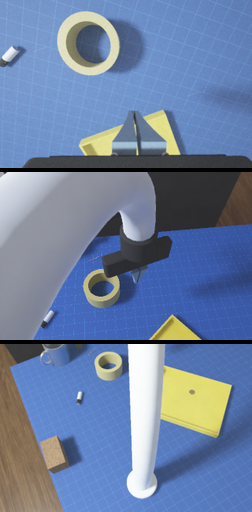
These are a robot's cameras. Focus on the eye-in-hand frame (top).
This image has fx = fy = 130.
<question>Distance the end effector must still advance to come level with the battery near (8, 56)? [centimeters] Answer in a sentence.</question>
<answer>The along-axis distance from the fingertips to the battery near (8, 56) works out to 12.9 cm.</answer>
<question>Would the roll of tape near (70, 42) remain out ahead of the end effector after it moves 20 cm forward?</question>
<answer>no</answer>
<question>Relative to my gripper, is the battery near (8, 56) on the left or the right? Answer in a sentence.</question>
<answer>Compared with the jaws, the battery near (8, 56) is off to the left.</answer>
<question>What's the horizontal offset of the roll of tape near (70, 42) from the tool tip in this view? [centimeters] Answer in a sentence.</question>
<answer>The sideways correction needed to align the end effector with the roll of tape near (70, 42) is 10.9 cm to the left.</answer>
